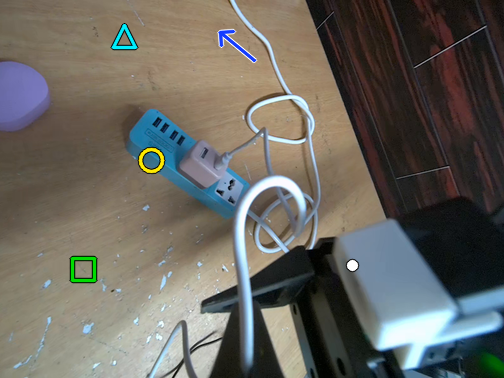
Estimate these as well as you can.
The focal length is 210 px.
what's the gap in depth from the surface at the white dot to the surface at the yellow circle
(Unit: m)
0.166 m
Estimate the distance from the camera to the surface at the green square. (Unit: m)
0.194 m
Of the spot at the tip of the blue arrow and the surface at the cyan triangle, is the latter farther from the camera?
Nope
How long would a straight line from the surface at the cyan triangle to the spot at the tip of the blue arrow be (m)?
0.164 m
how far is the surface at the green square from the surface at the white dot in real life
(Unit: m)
0.236 m
